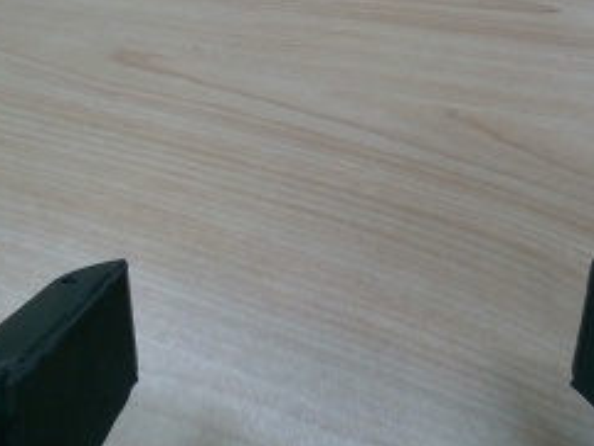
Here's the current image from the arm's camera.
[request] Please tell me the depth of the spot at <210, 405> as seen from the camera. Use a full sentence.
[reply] From where the picture was taken, the spot at <210, 405> is about 11.8 centimeters away.
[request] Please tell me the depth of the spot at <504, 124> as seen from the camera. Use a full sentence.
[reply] From where the picture was taken, the spot at <504, 124> is about 15.6 centimeters away.
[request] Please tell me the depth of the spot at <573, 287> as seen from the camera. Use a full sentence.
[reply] From where the picture was taken, the spot at <573, 287> is about 12.5 centimeters away.
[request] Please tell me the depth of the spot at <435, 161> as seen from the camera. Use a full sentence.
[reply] From where the picture was taken, the spot at <435, 161> is about 15.1 centimeters away.
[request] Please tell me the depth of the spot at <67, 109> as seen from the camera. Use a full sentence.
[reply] From where the picture was taken, the spot at <67, 109> is about 17.9 centimeters away.
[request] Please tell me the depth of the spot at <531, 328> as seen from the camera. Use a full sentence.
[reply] From where the picture was taken, the spot at <531, 328> is about 12.1 centimeters away.
